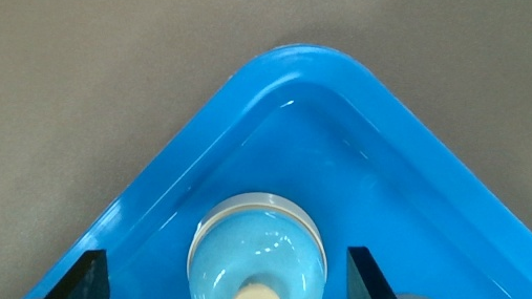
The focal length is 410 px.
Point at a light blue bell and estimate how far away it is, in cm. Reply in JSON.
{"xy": [257, 275], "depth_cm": 15.7}
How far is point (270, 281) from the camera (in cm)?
15.7
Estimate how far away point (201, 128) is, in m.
0.157
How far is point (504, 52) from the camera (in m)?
0.184
